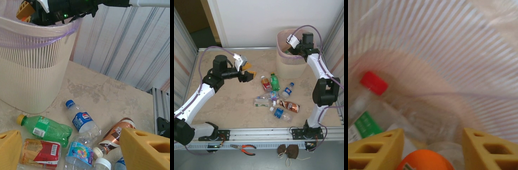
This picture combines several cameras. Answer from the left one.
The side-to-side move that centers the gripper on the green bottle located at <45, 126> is 6.5 cm left.
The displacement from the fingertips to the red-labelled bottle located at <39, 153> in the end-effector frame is 6.9 cm left, 21.4 cm down and 14.8 cm forward.
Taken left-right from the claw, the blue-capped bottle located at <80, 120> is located 3.4 cm right.
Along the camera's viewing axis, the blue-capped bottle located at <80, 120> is 41.9 cm out.
